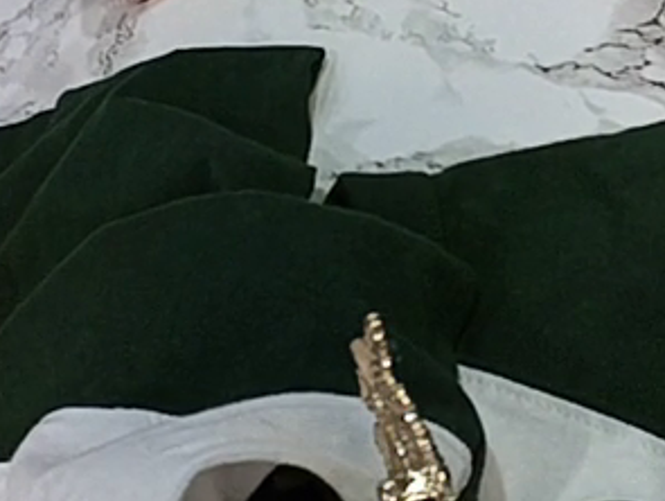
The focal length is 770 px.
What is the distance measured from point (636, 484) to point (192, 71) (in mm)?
205

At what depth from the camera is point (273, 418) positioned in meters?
0.143

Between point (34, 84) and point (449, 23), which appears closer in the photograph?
point (449, 23)

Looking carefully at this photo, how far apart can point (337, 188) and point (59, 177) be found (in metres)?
0.104

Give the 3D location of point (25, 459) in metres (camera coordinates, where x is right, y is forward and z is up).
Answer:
(-0.071, 0.165, -0.049)

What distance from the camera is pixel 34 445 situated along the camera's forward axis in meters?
0.164

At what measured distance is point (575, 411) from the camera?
0.176 m

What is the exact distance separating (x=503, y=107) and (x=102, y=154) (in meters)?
0.137

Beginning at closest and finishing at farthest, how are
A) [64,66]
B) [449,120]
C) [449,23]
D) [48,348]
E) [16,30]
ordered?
[48,348], [449,120], [449,23], [64,66], [16,30]

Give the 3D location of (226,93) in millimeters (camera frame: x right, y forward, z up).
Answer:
(-38, 269, 55)

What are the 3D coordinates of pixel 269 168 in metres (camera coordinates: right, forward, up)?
(-0.019, 0.236, 0.025)

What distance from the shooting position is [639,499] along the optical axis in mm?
160

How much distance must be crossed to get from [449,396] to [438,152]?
90 mm

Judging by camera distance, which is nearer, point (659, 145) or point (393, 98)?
point (659, 145)

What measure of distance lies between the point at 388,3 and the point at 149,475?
0.662 feet

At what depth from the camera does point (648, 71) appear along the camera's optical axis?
0.218m

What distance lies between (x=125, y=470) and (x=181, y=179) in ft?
0.367

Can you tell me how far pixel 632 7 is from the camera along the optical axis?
23.2cm

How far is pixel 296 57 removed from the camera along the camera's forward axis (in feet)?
0.896

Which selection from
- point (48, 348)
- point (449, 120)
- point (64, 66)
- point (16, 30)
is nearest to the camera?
point (48, 348)

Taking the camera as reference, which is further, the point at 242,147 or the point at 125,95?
the point at 125,95

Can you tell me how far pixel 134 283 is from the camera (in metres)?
0.186

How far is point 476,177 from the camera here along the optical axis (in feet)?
0.722
